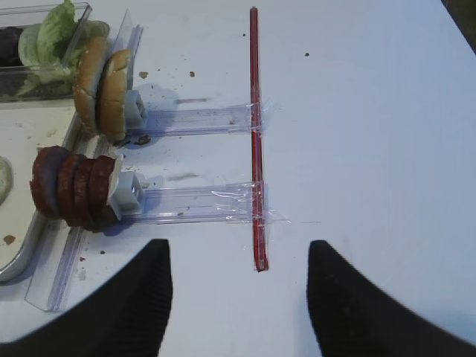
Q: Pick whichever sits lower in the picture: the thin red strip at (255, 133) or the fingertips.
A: the fingertips
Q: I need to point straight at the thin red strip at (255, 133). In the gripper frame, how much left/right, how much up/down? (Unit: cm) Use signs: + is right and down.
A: 1.9, 3.6
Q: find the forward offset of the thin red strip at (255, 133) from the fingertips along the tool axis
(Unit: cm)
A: 27.9
